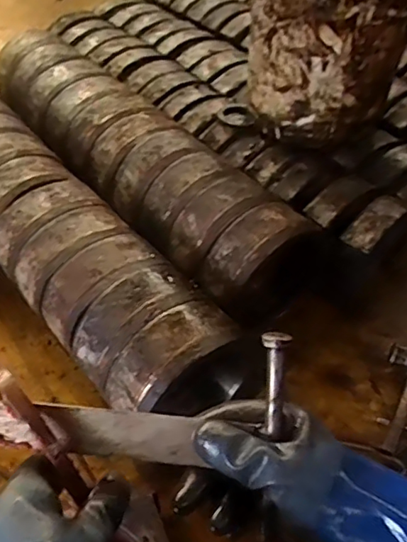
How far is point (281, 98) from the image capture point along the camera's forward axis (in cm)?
105.1

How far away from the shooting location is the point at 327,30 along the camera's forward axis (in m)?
0.902

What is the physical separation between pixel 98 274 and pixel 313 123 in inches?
20.23

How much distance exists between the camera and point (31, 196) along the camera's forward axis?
3.121 feet

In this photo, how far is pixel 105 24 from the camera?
1.488 meters

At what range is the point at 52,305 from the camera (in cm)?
85.3

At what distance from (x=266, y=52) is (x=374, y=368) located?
591mm

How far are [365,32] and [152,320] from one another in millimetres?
570

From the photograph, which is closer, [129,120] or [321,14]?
[321,14]

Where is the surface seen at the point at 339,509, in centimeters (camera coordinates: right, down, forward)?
(8.2, 14.4, 33.0)

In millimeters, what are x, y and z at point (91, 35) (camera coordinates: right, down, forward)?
(-292, -605, 1448)

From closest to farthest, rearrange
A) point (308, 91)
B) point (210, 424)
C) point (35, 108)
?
point (210, 424) < point (308, 91) < point (35, 108)

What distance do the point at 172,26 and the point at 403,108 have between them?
619 millimetres

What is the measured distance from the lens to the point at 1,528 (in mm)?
319

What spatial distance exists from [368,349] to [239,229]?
0.345m

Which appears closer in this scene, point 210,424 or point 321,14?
point 210,424

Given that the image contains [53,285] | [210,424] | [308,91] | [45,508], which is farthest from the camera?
[308,91]

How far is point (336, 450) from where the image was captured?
13.99 inches

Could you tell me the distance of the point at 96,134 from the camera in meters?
1.088

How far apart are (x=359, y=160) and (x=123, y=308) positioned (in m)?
0.583

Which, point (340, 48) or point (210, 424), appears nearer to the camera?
point (210, 424)

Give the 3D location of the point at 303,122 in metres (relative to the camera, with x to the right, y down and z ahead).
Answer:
(0.185, -0.277, 1.071)

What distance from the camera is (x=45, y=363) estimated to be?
3.251 feet
